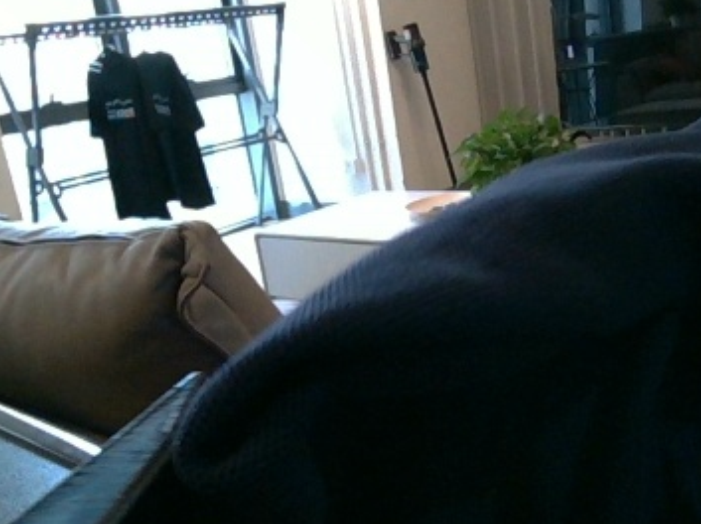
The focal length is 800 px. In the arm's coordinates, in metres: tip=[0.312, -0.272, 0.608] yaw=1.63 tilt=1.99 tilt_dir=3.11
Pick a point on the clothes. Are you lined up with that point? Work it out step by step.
Clothes: at (610, 403)
Going straight down, the gripper lands at: (506, 493)
Error right in the picture: about 0.016 m
Error up in the picture: about 0.003 m
Picture right, in the arm's axes = (cos(yaw), sin(yaw)) = (cos(1.63), sin(1.63)) = (-0.059, 0.998)
Picture up, in the arm's axes = (-sin(yaw), cos(yaw)) = (-0.998, -0.059)
Move = error right * picture right + error up * picture up = 0.016 * (-0.059, 0.998) + 0.003 * (-0.998, -0.059) = (-0.004, 0.016) m
New position = tip + move = (0.312, -0.272) + (-0.004, 0.016) = (0.308, -0.256) m
Length of the move = sqrt((-0.004)^2 + 0.016^2) = 0.016 m
Lined up (within 0.02 m)? 0.016 < 0.02, so yes
